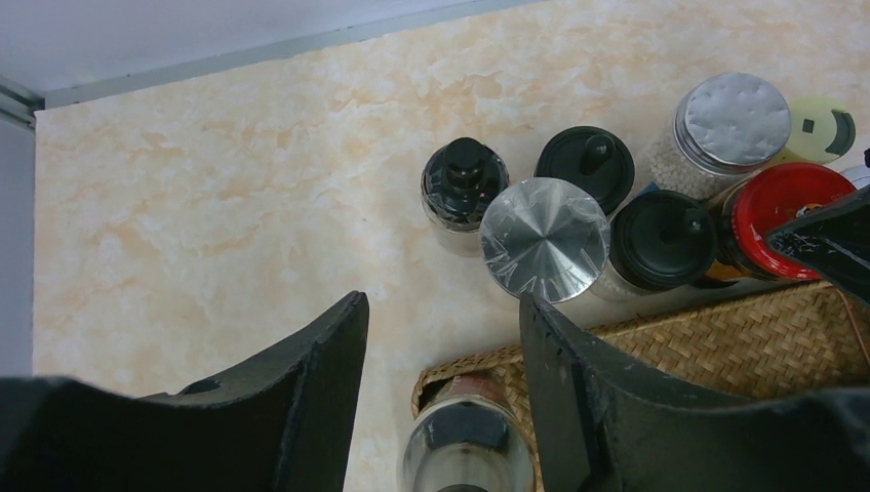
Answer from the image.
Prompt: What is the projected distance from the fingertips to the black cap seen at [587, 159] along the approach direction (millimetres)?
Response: 128 millimetres.

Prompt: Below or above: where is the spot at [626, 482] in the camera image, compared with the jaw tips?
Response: Below.

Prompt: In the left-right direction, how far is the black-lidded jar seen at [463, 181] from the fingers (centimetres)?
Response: 1.3 centimetres to the right.

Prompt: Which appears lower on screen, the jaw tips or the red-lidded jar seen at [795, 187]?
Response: The jaw tips.

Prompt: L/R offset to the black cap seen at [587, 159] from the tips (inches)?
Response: 3.4 inches to the right.

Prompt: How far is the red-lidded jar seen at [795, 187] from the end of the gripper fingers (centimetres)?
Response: 22.5 centimetres.

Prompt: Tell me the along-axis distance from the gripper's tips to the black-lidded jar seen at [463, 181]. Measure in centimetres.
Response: 12.4 centimetres.

